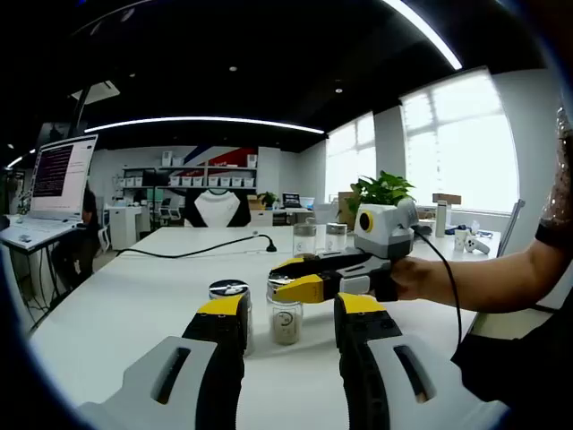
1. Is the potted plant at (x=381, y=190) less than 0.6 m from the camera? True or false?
False.
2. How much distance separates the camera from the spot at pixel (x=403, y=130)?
2.35 m.
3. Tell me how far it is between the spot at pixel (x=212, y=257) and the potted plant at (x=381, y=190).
0.87 m.
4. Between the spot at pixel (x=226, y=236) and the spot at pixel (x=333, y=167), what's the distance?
3.83 m.
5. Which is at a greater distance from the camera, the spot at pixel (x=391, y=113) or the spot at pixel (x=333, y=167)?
The spot at pixel (x=333, y=167).
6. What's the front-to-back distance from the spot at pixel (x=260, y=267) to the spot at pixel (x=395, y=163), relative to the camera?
2.09 m.
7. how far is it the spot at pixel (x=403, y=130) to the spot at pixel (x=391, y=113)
0.42 m.
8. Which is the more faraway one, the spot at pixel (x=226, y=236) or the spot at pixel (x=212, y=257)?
The spot at pixel (x=226, y=236).
